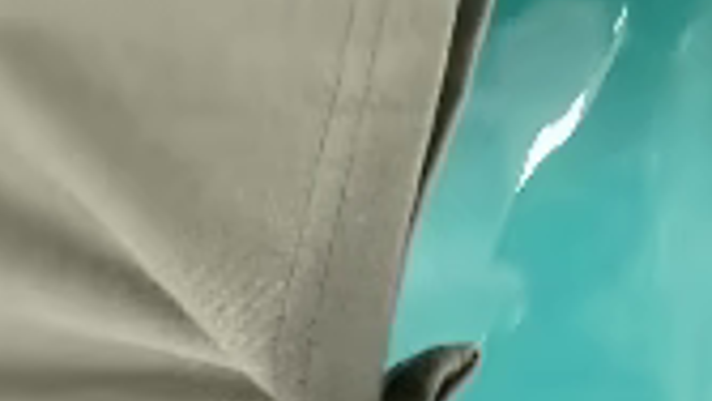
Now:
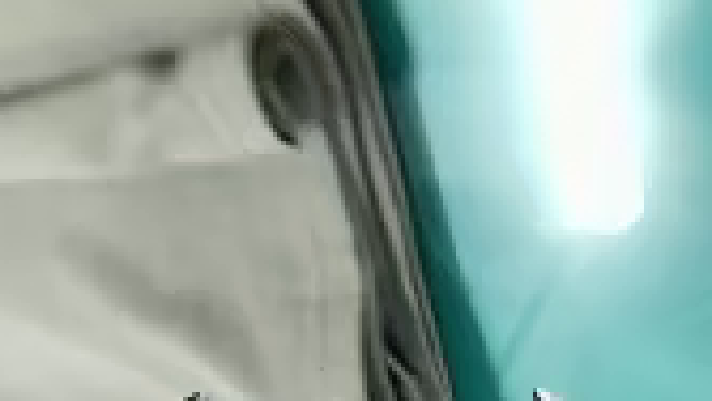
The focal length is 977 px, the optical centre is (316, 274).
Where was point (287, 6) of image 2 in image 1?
out of view
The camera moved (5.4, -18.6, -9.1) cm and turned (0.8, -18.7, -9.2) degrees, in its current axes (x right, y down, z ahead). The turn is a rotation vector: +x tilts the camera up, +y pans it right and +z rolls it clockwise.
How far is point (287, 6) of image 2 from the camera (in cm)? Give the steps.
Match in image 1: out of view, so can't triangulate
Estimated depth ≈ 19.5 cm
